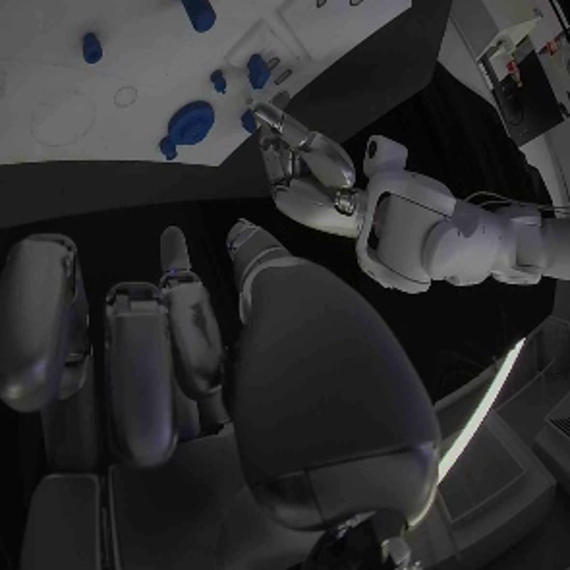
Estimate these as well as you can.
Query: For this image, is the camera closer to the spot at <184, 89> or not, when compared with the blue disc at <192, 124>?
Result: Yes
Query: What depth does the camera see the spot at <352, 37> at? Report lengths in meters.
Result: 0.283m
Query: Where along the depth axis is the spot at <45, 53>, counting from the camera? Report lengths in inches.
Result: 3.6in
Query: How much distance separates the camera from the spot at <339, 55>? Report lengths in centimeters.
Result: 31.2cm
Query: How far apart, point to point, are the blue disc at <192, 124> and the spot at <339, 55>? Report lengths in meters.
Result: 0.222m
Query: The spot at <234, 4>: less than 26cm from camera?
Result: Yes
